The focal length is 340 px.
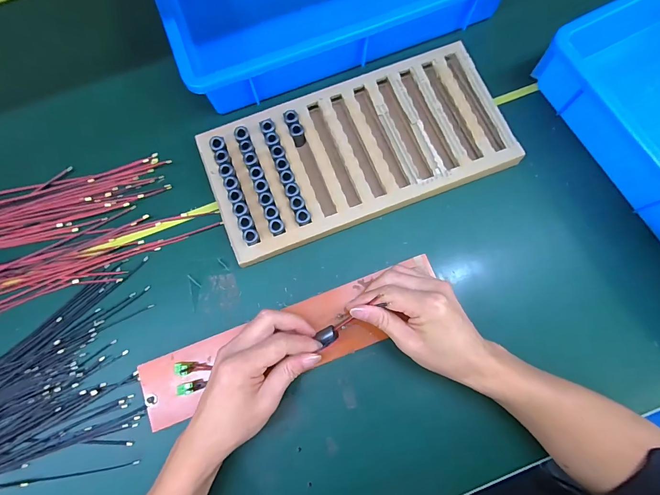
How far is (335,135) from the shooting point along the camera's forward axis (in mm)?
412

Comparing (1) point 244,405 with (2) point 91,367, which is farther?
(2) point 91,367

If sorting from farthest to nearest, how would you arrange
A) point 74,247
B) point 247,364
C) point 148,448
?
point 74,247
point 148,448
point 247,364

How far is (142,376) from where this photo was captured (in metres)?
0.372

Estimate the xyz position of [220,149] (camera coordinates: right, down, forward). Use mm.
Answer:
(-131, -117, 406)

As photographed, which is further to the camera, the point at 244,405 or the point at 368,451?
the point at 368,451

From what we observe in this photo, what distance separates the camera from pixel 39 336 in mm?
382

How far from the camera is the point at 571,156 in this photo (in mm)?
422

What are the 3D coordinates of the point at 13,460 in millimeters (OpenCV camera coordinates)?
(-330, 222, 354)

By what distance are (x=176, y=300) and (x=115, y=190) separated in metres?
0.163

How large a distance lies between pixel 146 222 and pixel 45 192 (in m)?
0.136

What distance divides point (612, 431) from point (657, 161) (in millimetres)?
261

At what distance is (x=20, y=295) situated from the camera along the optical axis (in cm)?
39.6

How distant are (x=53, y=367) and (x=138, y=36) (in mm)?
436

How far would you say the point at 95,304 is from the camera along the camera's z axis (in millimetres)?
394

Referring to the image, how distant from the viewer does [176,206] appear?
422mm

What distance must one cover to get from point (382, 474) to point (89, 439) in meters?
0.314

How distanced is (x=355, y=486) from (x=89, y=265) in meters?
0.395

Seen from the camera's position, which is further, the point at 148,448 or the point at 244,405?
the point at 148,448

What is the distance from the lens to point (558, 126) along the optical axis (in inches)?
16.84

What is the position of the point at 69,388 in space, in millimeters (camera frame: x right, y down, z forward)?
(-283, 153, 370)

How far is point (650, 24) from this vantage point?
1.362 ft

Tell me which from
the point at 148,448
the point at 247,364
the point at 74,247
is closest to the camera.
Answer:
the point at 247,364
